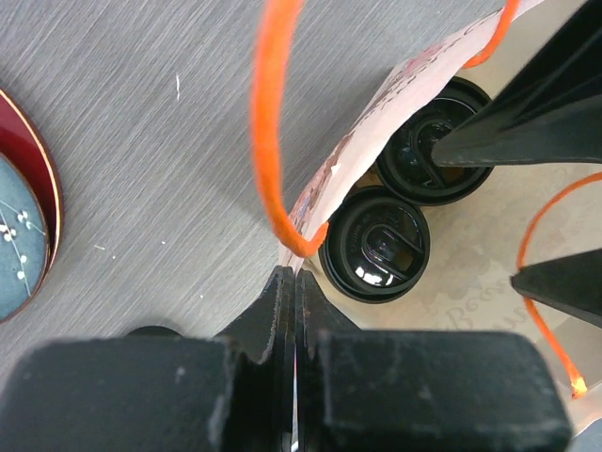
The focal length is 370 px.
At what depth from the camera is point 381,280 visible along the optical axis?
0.27 metres

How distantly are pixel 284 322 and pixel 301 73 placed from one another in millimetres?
327

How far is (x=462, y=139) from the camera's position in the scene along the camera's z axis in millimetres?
147

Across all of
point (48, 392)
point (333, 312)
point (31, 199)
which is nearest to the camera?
point (48, 392)

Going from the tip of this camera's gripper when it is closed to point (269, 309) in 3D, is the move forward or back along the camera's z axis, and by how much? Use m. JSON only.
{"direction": "back", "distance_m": 0.052}

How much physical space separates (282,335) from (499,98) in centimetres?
12.8

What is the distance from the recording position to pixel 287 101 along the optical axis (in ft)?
1.22

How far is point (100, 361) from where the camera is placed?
33 mm

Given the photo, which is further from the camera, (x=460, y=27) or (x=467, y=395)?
(x=460, y=27)

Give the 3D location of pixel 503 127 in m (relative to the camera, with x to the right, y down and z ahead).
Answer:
(0.072, -0.036, 0.130)

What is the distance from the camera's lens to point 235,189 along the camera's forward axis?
0.39 metres

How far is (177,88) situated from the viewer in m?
0.36

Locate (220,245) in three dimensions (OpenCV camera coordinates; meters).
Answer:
(-0.088, 0.019, 0.402)

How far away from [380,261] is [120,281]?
0.955 feet

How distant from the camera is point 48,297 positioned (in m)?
0.40

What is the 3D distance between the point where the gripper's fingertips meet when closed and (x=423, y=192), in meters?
0.14

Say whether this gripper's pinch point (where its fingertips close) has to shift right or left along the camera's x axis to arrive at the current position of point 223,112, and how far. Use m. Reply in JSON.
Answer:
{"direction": "left", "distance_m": 0.075}

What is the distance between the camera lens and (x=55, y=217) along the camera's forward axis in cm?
35.2

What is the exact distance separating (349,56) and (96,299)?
1.222 ft

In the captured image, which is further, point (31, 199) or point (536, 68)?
point (31, 199)

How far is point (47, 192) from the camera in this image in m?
0.35

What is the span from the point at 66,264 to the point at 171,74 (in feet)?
0.75

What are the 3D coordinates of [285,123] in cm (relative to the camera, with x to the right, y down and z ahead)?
(-1.7, -10.6, 37.6)

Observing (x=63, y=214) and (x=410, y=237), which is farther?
(x=63, y=214)

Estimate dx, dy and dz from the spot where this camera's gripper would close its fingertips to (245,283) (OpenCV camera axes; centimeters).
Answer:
(-5.9, 4.4, 26.6)

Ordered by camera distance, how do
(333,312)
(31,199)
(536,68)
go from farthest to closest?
(31,199)
(536,68)
(333,312)

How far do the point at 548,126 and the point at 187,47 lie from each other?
0.34 metres
